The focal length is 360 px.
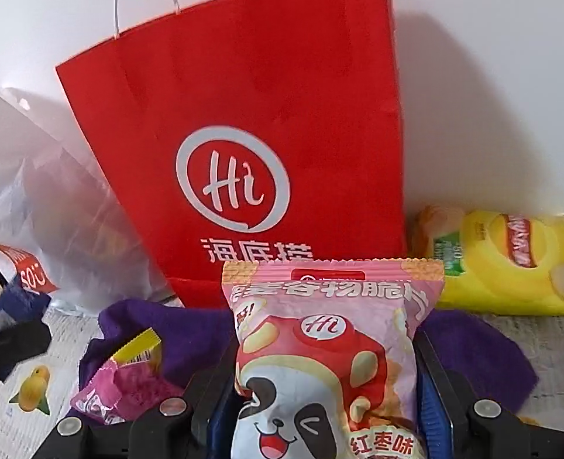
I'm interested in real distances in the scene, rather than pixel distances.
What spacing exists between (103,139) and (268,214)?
0.455 feet

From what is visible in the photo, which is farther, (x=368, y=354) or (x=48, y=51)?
(x=48, y=51)

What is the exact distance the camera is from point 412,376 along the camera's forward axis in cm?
8.3

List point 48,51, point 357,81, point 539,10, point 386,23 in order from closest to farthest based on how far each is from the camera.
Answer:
1. point 386,23
2. point 357,81
3. point 539,10
4. point 48,51

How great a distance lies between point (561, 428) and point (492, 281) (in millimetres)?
140

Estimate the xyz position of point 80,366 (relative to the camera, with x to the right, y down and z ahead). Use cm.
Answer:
(-19.8, 12.6, 29.0)

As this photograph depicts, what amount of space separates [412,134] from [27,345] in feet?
1.088

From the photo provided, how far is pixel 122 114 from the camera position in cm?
22.3

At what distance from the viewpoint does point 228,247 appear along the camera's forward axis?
0.285 meters

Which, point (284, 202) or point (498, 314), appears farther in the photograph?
point (498, 314)

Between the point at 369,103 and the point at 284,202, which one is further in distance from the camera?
the point at 284,202

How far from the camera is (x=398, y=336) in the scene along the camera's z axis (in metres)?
0.088

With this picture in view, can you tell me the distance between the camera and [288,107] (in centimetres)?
19.0

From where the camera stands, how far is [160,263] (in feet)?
1.083

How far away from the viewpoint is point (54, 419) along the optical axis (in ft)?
0.956

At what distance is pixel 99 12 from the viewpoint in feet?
0.921

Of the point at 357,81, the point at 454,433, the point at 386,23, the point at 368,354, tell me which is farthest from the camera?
the point at 357,81

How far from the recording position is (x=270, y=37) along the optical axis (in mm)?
165

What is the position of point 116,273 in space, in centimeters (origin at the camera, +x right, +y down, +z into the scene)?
(-17.2, 4.3, 34.5)

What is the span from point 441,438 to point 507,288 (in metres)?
0.247

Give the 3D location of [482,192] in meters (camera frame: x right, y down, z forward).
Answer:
(0.202, -0.040, 0.325)

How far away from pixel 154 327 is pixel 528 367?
1.100ft

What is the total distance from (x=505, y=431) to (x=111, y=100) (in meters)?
0.264
